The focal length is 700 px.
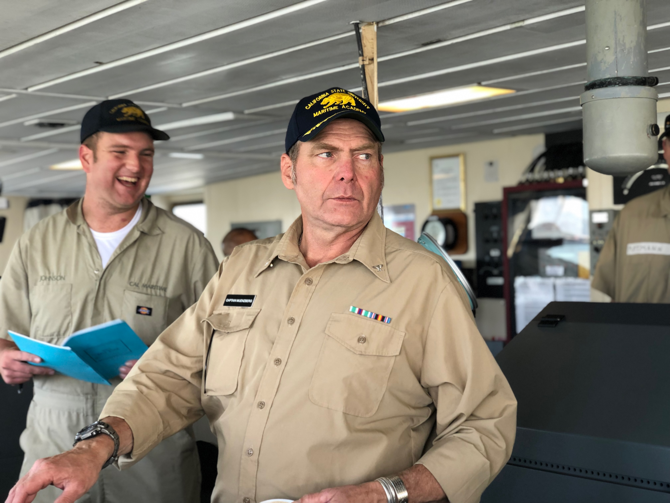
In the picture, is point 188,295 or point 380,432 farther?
point 188,295

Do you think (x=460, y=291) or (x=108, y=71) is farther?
(x=108, y=71)

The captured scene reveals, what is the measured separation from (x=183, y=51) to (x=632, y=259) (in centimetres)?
215

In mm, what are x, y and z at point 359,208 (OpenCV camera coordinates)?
(57, -102, 1637)

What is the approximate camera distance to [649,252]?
3.05 meters

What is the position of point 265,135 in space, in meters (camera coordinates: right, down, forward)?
(-0.52, -0.87, 5.21)

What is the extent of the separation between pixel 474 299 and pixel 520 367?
0.24 m

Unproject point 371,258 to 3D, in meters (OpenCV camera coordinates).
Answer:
(0.08, 0.02, 1.56)

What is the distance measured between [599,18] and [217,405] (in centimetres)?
138

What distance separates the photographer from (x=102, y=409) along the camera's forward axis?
81.7 inches

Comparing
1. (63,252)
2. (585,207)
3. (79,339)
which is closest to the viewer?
(79,339)

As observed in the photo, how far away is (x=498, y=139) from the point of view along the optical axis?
5.84m

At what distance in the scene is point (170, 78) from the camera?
3.38 m

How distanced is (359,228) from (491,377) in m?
0.49

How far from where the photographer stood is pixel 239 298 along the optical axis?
1681 millimetres

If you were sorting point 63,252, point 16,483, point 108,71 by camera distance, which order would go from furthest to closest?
point 108,71 > point 63,252 > point 16,483

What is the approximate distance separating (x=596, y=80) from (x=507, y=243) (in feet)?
12.6

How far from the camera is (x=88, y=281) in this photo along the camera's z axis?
91.3 inches

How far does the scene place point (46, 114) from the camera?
4211mm

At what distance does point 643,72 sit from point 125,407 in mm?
1512

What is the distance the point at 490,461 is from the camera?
4.61 feet

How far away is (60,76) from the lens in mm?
3293
